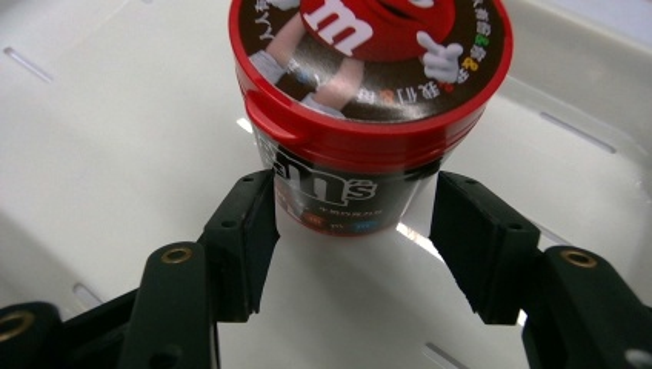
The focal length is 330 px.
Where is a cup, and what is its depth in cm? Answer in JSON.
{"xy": [372, 74], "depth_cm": 7.3}
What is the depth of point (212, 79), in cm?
15.7
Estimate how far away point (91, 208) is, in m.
0.132
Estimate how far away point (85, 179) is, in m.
0.137
